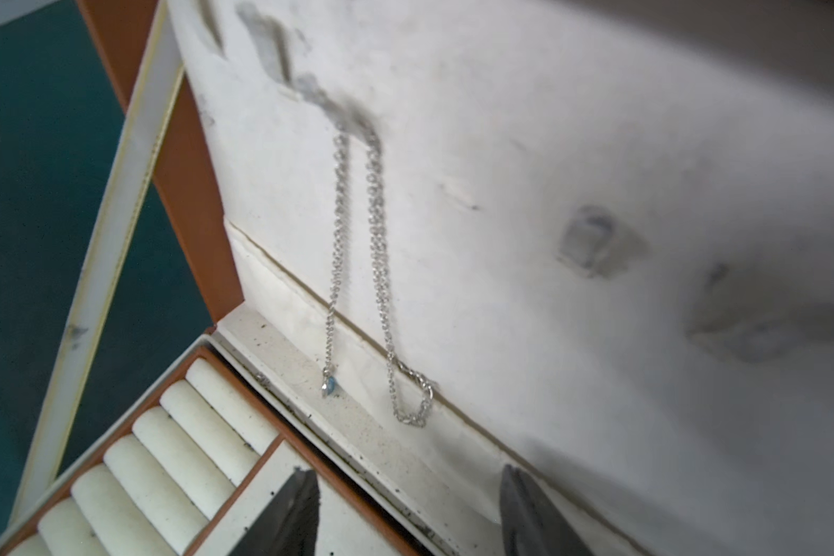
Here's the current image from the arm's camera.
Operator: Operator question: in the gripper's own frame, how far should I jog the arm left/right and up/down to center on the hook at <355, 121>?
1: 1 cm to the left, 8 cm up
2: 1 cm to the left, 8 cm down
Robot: 1
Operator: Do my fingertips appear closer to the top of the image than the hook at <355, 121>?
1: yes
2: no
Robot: 2
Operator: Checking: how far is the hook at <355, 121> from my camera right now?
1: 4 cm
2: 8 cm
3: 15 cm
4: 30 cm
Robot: 2
